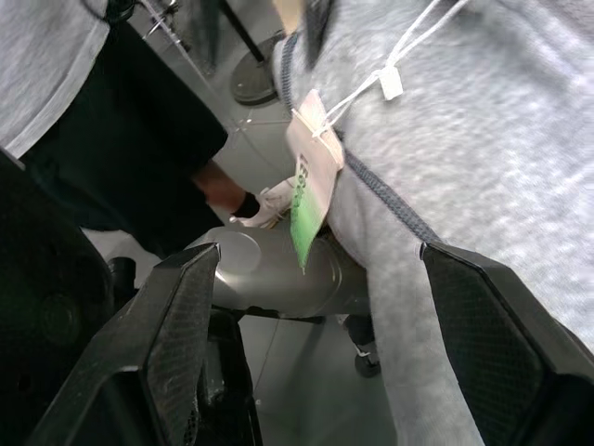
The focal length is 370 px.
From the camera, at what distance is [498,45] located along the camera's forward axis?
0.166 m

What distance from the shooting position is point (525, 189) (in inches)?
5.69

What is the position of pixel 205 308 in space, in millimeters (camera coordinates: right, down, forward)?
(-22, 22, 95)

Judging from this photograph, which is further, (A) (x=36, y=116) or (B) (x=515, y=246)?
(A) (x=36, y=116)

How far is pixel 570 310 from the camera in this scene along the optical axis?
0.398 feet

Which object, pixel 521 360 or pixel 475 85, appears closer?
pixel 521 360

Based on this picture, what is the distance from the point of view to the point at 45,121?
524mm

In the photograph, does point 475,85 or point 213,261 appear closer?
point 213,261

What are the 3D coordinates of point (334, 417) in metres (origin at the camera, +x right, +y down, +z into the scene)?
(0.093, 0.428, 0.799)

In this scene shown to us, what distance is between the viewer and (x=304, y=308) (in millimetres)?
399

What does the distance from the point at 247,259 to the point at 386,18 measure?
233 millimetres

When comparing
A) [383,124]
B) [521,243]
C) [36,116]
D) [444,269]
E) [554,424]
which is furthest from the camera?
[36,116]

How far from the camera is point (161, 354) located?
6.4 centimetres

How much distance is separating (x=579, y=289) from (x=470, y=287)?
0.240 ft

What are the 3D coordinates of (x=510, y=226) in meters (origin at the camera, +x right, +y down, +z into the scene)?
(0.086, 0.001, 0.143)

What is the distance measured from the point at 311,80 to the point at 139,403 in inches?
8.35

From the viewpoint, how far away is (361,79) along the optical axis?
0.664 ft

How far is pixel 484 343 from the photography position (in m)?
0.075

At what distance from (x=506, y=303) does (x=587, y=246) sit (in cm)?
8.5

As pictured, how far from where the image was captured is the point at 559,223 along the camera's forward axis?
0.439ft

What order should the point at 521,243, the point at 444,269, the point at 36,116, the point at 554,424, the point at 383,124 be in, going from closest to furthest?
1. the point at 554,424
2. the point at 444,269
3. the point at 521,243
4. the point at 383,124
5. the point at 36,116

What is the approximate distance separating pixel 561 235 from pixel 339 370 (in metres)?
0.769

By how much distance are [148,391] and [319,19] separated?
0.228 meters
